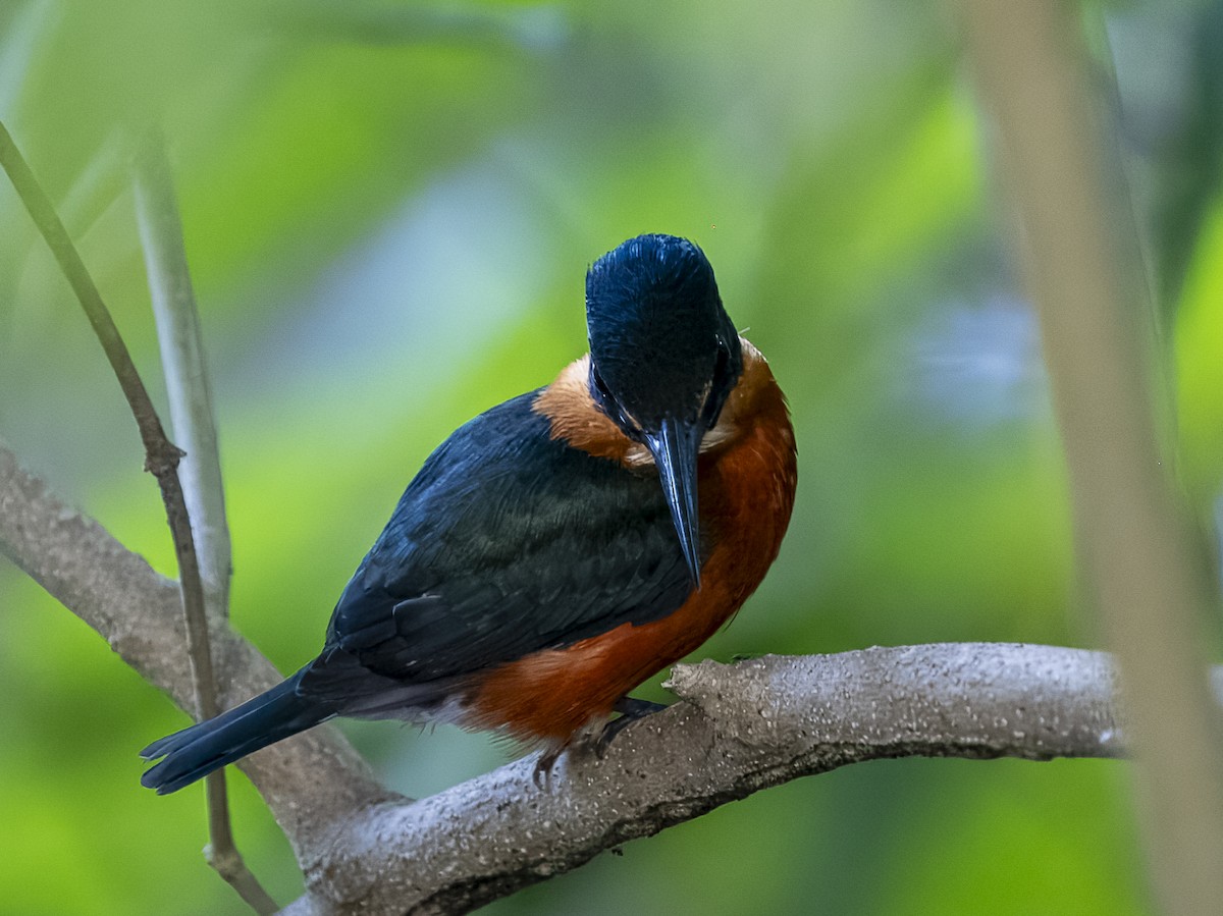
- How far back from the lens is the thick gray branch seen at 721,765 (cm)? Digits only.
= 26
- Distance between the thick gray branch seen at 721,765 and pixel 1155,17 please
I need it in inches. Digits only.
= 4
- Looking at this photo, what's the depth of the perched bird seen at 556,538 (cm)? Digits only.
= 29
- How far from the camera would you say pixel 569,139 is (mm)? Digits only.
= 293
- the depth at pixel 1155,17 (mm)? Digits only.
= 247
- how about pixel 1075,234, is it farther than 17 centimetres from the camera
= no
